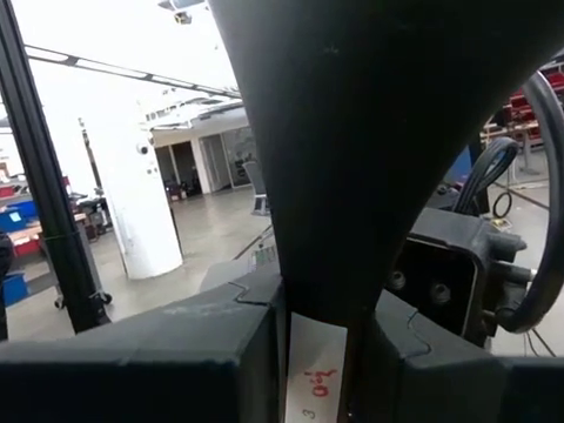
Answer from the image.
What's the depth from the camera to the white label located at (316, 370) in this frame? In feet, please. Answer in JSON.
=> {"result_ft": 0.3}
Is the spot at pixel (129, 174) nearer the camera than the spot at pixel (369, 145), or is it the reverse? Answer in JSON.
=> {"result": "spot at pixel (369, 145)"}
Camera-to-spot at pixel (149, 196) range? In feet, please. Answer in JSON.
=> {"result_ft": 14.6}
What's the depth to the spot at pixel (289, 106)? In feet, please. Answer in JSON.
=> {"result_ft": 0.2}
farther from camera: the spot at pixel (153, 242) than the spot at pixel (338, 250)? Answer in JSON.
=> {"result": true}
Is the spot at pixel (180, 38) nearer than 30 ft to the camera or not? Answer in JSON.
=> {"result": true}
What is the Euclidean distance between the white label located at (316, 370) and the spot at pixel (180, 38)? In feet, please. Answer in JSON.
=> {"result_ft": 16.3}
